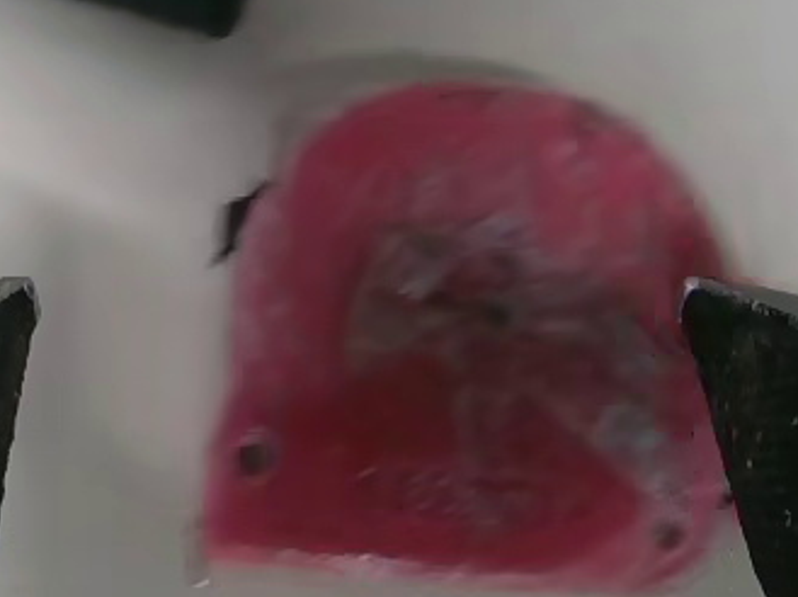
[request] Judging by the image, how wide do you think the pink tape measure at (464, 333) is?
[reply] 4.8 cm
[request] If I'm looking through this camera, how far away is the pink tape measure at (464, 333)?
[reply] 9.9 cm
